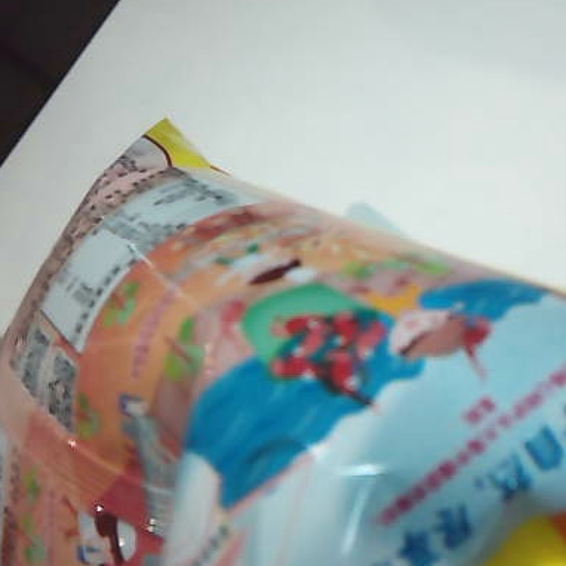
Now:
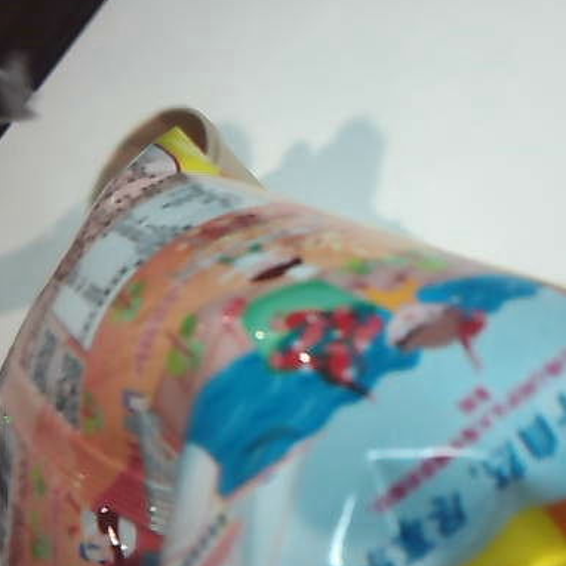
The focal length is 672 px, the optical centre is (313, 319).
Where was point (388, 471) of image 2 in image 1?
moved
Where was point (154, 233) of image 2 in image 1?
moved
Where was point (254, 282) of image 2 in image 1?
moved
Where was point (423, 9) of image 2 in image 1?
[265, 164]
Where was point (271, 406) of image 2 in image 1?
moved
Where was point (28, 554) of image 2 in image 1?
moved
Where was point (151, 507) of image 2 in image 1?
moved
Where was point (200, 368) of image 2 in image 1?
moved
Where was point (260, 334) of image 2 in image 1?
moved
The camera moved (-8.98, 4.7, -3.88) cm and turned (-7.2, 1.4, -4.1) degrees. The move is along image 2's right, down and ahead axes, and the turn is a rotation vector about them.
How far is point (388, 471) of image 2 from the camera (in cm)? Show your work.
Same point in image 1: it moved, so can't triangulate
Depth ≈ 6.1 cm
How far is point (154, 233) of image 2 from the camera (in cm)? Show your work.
Same point in image 1: it moved, so can't triangulate
Depth ≈ 11.1 cm
